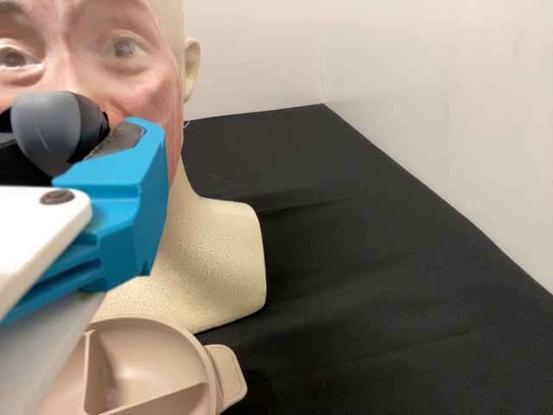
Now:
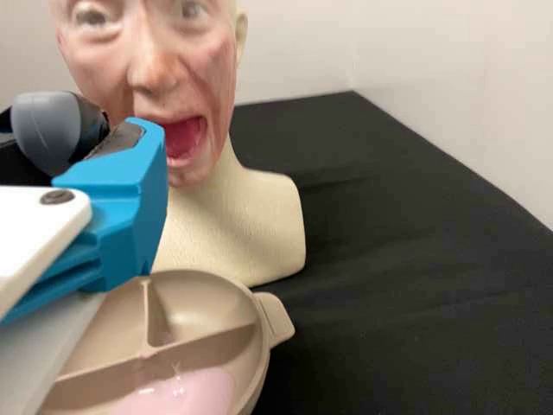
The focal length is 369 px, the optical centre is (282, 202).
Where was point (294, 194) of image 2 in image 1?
[254, 225]
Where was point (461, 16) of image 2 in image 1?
[424, 39]
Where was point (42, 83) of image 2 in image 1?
out of view
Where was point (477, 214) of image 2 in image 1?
[441, 243]
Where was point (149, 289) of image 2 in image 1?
[93, 340]
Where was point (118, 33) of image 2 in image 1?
[40, 75]
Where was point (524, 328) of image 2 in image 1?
[486, 373]
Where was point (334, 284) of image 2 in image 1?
[296, 325]
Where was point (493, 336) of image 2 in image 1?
[456, 383]
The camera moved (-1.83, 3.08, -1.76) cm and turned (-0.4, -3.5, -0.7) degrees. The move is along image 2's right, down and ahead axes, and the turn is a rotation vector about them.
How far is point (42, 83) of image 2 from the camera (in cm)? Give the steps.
In image 1: out of view, so can't triangulate
Depth by eye ≈ 84.8 cm
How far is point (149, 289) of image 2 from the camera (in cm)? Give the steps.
In image 1: (93, 340)
Lens distortion: small
Corrected for the turn = (93, 340) rotated by (0.4, 3.5, 0.7) degrees = (119, 331)
Shift in y = 331 - 289 = 42 px
Pixels from centre = 331 - 202 = 129 px
Depth = (focal length · move down - pixels from centre · move ahead) / shift = (369 · 3.08 - 129 · (-1.76)) / 42 = (1136.52 - (-227.04)) / 42 = 1363.56 / 42 = 32.5 cm
